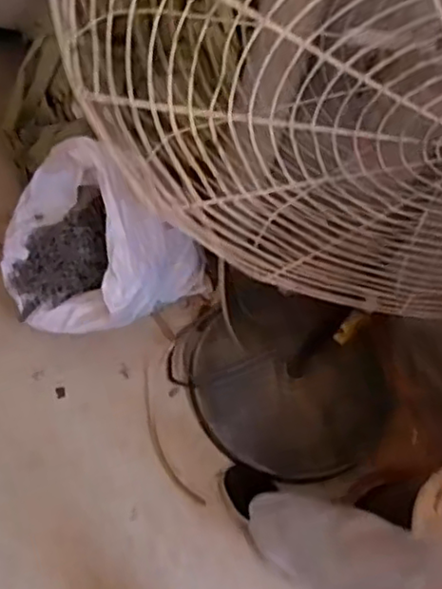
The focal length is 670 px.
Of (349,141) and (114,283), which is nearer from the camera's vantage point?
(349,141)

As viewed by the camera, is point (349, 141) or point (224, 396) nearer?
point (349, 141)

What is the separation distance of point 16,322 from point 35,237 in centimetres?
22.7

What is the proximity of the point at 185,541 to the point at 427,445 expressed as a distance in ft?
2.003

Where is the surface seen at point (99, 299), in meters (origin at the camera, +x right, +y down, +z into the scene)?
(-0.268, 0.011, 1.444)

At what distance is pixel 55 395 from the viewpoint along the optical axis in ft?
5.121

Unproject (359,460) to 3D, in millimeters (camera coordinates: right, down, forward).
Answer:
(311, 379, 1578)

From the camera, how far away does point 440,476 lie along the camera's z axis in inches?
47.12

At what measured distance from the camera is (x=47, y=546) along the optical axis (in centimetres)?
140.5

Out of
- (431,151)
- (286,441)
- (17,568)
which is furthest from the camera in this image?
(286,441)

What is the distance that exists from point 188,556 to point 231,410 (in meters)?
0.329

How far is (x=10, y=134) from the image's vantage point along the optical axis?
174.9 cm

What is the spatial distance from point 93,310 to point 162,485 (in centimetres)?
42.0

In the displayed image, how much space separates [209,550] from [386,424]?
0.539 m

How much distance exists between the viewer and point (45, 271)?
58.39 inches

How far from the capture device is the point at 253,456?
4.970 ft

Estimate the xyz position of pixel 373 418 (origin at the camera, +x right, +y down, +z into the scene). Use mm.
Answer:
(353, 293, 1633)

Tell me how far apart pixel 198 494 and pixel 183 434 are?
145 mm

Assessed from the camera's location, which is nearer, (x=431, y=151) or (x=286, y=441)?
(x=431, y=151)

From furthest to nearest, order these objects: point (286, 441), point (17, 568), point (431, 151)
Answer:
point (286, 441)
point (17, 568)
point (431, 151)

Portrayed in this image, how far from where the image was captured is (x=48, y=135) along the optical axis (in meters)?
1.759

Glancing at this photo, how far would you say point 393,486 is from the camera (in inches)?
65.37

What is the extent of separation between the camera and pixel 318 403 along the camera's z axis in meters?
1.533
